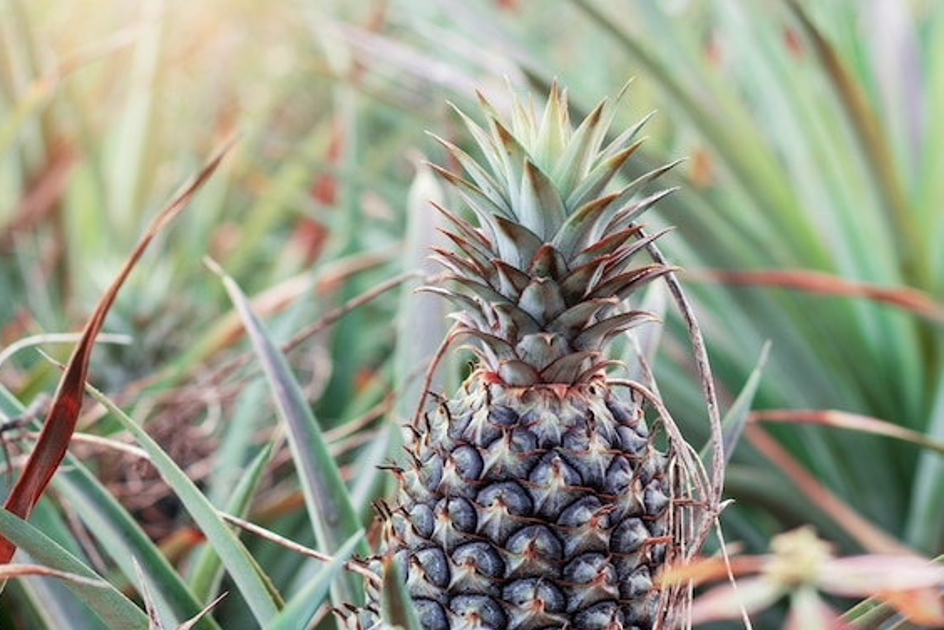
Question: How much is the width of the pineapple crown? Roughly is fine.
Answer: 12cm.

Question: In terms of depth, which comes first from the camera: the pineapple crown or the long green leaf located at <303, 448>?
Answer: The pineapple crown.

